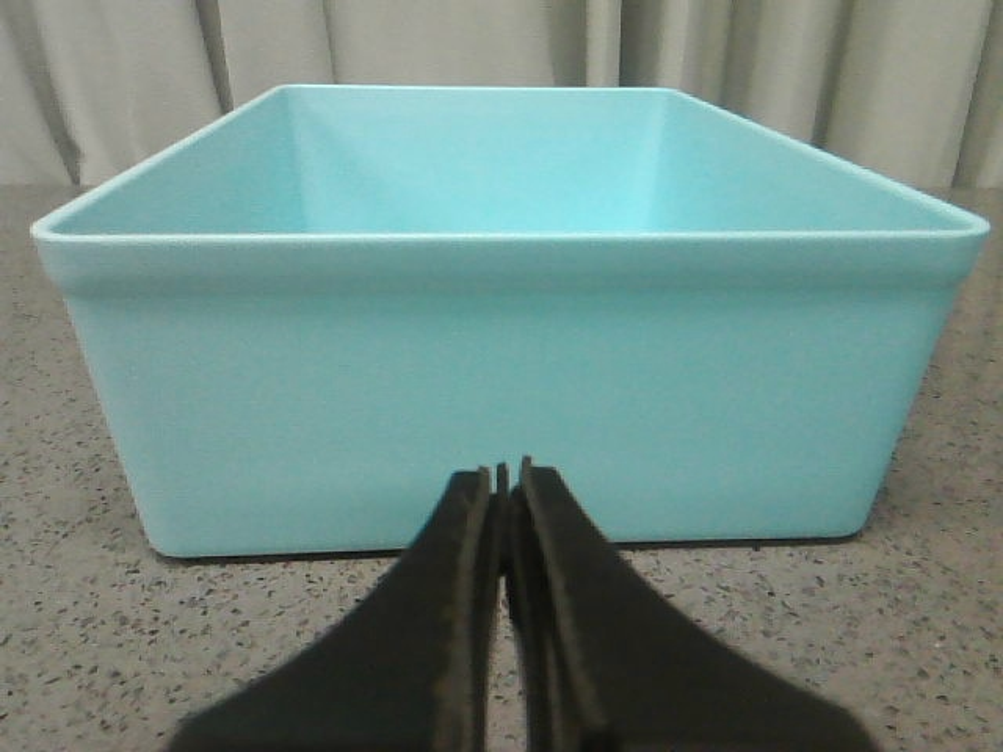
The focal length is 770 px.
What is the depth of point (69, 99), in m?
0.638
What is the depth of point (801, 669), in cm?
19.7
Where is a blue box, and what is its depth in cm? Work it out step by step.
Location: (502, 392)
Edges: (75, 327), (953, 299)
Span in pixels = √((953 − 75)² + (327 − 299)²) = 878 px
Physical span ≈ 22.2 cm
Depth = focal length × physical span / span in pixels = 770 × 22.2 / 878 = 19.5 cm
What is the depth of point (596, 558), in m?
0.090
